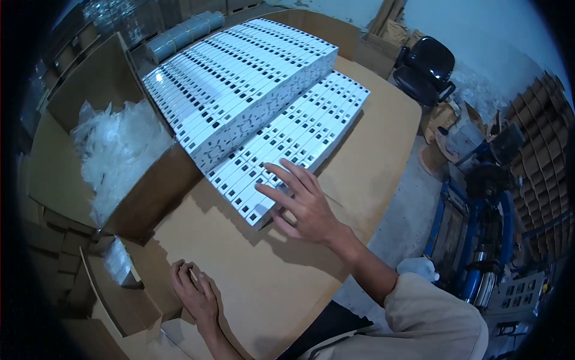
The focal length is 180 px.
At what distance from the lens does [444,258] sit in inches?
39.85

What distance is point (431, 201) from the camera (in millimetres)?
1257

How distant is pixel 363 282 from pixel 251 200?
28.0 cm

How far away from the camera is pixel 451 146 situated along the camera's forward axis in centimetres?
118.0

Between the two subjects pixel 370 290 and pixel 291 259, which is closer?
pixel 370 290

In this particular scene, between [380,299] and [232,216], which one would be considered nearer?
[380,299]

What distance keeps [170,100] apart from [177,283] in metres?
0.397

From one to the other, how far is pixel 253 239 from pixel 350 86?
510 mm

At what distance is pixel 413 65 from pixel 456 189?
134.5cm

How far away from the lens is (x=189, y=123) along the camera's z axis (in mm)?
295

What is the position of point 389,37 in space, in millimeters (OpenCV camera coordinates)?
(1255, -1806, 1857)

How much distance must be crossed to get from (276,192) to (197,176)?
0.261 meters

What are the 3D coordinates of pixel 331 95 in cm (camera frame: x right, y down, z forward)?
(9.0, -20.6, 49.4)

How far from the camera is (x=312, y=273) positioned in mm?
363

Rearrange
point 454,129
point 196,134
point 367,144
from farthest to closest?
point 454,129 > point 367,144 > point 196,134

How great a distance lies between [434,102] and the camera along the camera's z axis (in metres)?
1.411

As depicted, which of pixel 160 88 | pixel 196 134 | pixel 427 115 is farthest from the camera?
pixel 427 115

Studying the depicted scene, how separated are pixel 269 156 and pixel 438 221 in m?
1.520

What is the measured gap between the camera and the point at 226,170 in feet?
1.177

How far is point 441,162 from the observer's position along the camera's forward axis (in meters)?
1.427

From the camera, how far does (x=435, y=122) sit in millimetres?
1430

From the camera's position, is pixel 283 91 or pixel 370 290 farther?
pixel 283 91

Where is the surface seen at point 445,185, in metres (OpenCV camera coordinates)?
(1.377, 0.169, 1.331)
